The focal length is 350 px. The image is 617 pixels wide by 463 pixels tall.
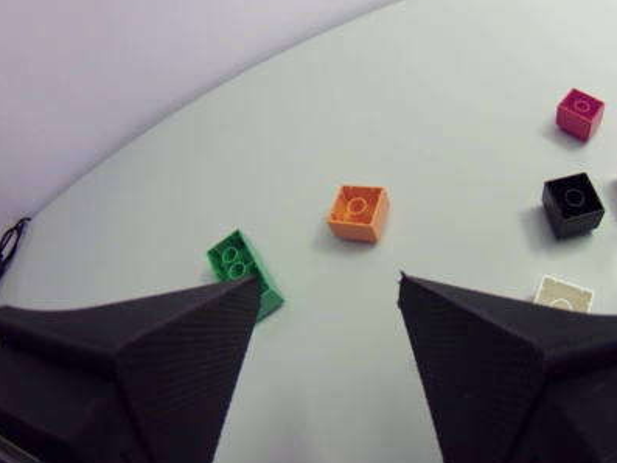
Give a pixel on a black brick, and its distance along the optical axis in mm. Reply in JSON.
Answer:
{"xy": [572, 204], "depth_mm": 164}

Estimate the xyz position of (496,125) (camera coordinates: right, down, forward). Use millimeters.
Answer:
(150, -82, 244)

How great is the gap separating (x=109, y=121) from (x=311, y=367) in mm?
489

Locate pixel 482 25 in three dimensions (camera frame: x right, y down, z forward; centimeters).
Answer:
(20.6, -23.9, 32.8)

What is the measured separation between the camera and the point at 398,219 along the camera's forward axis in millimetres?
235

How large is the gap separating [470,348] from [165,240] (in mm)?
302

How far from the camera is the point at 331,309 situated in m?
0.218

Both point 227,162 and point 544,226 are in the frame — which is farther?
point 227,162

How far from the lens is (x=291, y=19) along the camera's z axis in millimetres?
447

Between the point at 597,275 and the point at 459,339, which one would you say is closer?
the point at 459,339

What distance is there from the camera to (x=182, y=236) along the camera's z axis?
1.030 ft

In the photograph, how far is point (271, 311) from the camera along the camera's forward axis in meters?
0.230

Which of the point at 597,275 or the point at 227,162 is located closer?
the point at 597,275

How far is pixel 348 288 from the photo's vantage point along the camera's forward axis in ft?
0.728

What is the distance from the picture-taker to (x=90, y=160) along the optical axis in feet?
1.687

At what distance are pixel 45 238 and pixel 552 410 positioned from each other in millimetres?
619

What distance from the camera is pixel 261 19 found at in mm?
435

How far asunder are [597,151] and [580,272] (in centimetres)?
10.3

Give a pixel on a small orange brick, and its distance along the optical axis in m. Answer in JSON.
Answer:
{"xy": [356, 212], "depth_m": 0.236}
